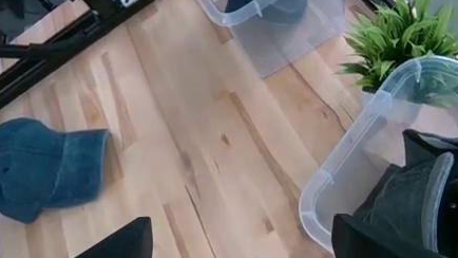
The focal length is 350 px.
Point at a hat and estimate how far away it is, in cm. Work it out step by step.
Position in the image: (45, 168)
Opposite edges: (38, 216), (52, 129)
Span in the image = sqrt((52 - 38)^2 + (216 - 129)^2) = 88 px
Actual span: about 14.8 cm
Distance = focal length * actual span / span in the image = 350 * 14.8 / 88 = 58.9 cm
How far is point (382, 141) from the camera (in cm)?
36.7
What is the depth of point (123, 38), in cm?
68.4
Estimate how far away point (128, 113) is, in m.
0.607
